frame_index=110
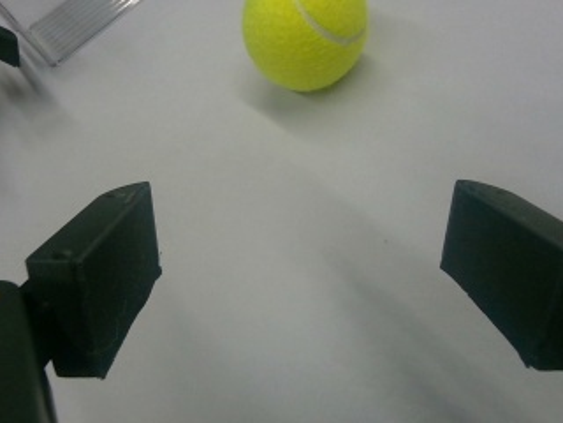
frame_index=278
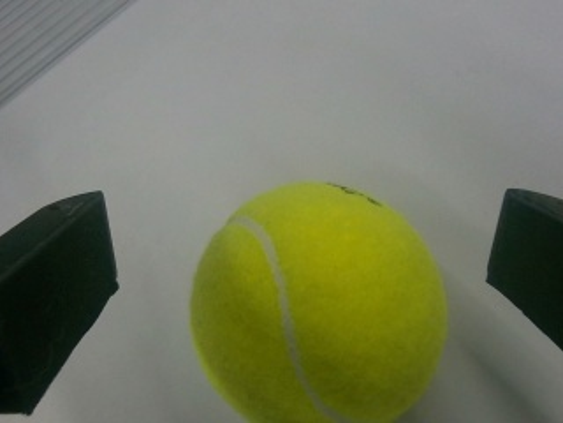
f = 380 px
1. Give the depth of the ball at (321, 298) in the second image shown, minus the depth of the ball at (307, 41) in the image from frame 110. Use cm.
-10.4 centimetres
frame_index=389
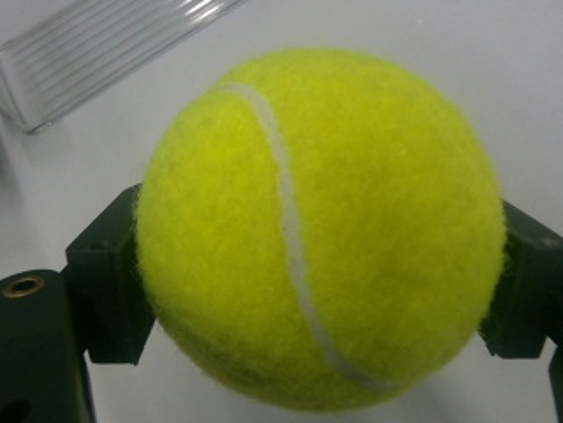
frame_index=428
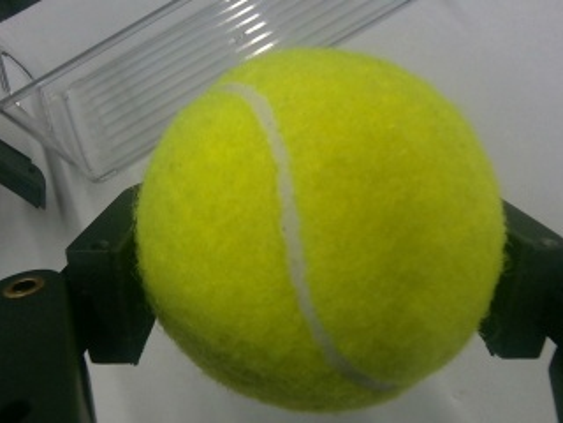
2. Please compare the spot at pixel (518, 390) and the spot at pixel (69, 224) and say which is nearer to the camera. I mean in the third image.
the spot at pixel (518, 390)
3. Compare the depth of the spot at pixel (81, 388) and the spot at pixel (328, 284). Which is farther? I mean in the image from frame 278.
the spot at pixel (81, 388)
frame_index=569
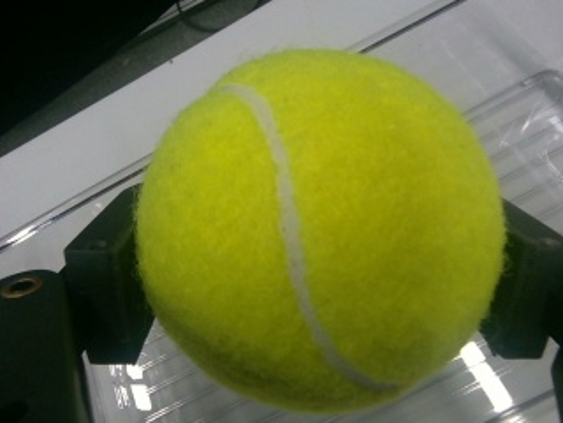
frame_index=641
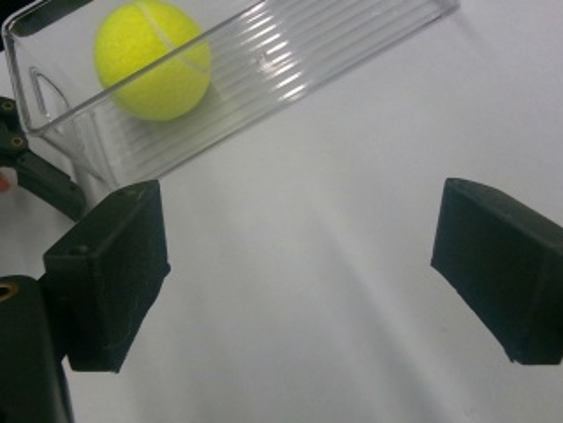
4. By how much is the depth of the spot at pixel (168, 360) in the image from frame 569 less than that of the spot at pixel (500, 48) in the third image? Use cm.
3.1 centimetres
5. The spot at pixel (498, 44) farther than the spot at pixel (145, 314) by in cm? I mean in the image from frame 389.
around 11.4 centimetres
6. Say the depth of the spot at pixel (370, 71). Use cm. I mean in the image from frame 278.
around 17.2 centimetres
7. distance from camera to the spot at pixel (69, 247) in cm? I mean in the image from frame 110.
around 6.9 centimetres
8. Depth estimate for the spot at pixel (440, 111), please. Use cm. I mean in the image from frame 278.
around 15.7 centimetres
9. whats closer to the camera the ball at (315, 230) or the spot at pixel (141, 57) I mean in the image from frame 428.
the ball at (315, 230)
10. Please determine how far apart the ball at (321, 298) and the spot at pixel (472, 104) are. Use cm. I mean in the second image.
around 12.2 centimetres
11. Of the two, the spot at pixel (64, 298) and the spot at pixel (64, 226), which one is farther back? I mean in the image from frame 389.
the spot at pixel (64, 226)
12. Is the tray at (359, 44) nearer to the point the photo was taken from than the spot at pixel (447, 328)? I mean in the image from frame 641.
nope
